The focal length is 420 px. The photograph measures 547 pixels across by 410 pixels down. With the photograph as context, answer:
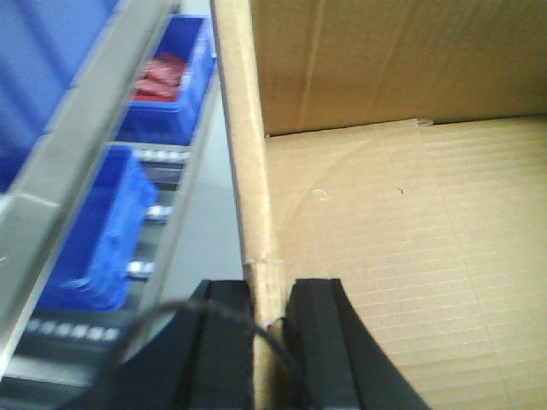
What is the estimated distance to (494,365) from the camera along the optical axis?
0.269 m

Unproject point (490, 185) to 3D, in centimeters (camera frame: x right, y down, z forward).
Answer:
(17.2, -0.1, 32.2)

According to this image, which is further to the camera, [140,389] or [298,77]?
[298,77]

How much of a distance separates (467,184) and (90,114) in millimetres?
384

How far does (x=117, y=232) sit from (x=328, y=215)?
0.631m

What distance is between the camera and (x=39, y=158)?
39.4 centimetres

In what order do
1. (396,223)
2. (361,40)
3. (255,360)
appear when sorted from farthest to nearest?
1. (396,223)
2. (361,40)
3. (255,360)

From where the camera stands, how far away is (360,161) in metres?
0.325

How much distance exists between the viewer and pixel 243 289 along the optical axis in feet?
0.305

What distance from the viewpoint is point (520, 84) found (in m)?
0.311

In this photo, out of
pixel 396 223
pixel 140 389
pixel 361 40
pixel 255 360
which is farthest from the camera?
pixel 396 223

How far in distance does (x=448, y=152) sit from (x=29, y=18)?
0.368m

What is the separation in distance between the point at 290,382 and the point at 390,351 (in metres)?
0.203

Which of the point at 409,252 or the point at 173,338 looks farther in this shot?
the point at 409,252

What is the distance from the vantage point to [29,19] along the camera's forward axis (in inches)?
14.49

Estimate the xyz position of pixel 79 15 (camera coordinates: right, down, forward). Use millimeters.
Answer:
(-186, -173, 431)

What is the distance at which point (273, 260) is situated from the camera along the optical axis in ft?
0.319

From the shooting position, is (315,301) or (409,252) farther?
(409,252)

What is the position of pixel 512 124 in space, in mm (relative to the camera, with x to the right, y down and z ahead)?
(200, -50, 340)

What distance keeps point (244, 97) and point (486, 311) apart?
0.845 feet

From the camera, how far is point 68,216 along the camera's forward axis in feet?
1.460

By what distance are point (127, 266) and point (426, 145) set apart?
0.729m

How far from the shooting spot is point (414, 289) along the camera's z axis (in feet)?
0.930
